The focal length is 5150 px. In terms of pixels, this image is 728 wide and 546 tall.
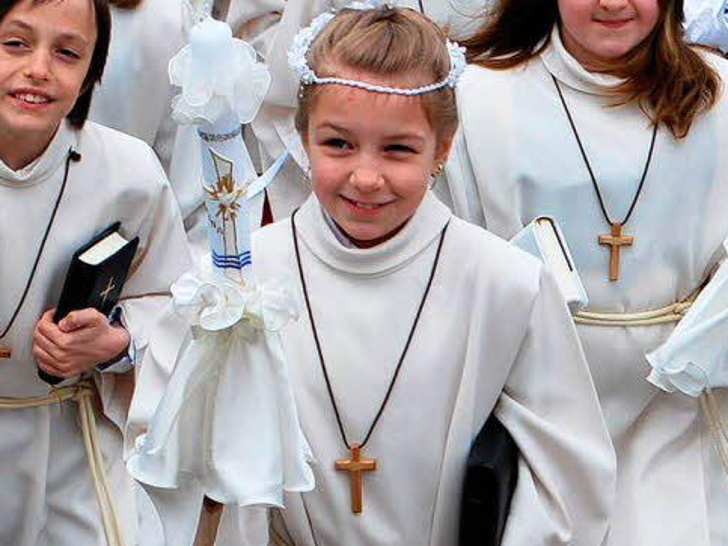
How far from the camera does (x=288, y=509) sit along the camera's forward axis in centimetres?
844

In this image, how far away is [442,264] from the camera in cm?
849

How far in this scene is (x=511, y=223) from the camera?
31.8 ft

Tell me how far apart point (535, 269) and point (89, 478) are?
4.50 feet

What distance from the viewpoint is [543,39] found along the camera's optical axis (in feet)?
32.5

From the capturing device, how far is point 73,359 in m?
9.10

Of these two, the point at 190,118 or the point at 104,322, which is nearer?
the point at 190,118

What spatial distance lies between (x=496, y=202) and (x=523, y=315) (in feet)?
4.16

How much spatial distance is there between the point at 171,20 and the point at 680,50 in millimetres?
1726

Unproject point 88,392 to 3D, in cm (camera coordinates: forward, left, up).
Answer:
(956, 51, -22)

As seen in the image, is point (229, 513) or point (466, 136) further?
point (466, 136)

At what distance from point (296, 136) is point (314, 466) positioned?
3.78 metres

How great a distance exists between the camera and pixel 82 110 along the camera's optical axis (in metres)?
9.41

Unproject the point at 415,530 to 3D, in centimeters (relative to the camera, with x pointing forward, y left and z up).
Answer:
(843, -8, -42)

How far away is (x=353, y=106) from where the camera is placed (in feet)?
27.0

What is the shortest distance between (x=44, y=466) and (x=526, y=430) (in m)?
1.34

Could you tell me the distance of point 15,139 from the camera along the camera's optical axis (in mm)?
9230

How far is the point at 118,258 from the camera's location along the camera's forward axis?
9.06 m

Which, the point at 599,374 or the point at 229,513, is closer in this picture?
the point at 229,513

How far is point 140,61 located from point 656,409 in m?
1.81

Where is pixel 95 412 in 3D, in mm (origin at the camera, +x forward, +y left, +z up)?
(9629, 501, -261)
